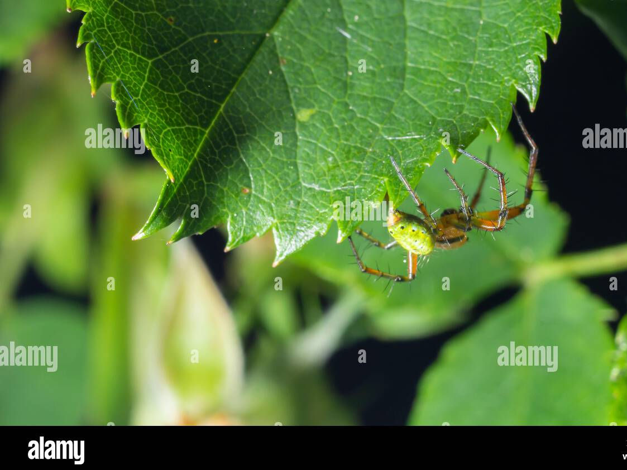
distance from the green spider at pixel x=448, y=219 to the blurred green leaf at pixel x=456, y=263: 0.6 cm.
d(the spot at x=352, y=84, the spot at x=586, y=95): 2.5 cm.
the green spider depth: 6.5 cm.
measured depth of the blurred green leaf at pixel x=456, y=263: 7.1 cm.
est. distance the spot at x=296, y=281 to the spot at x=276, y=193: 2.5 cm.
